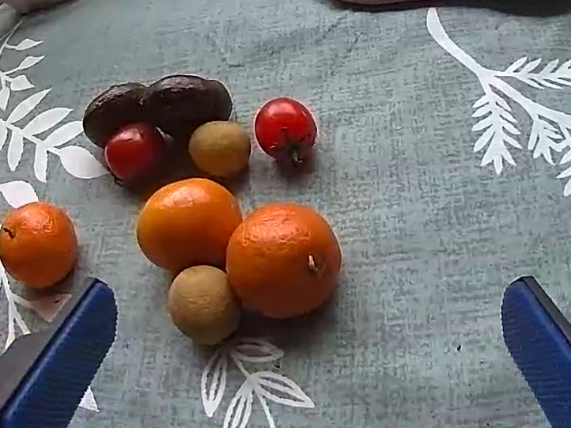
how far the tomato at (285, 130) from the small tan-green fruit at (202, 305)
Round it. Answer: It's about 3 in.
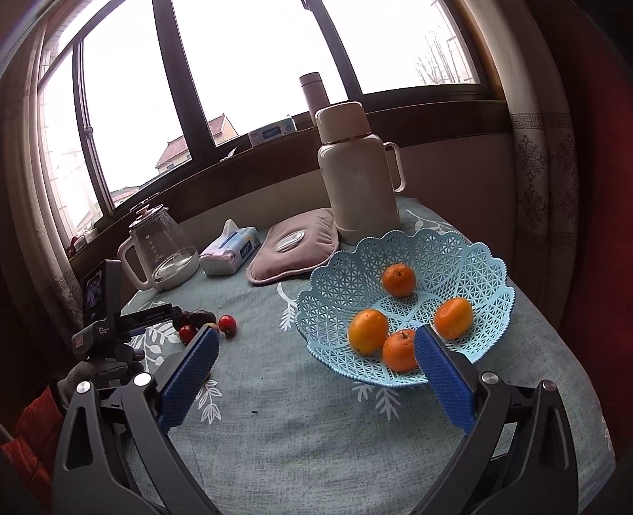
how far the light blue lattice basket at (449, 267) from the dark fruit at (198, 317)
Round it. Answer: It's about 14 in.
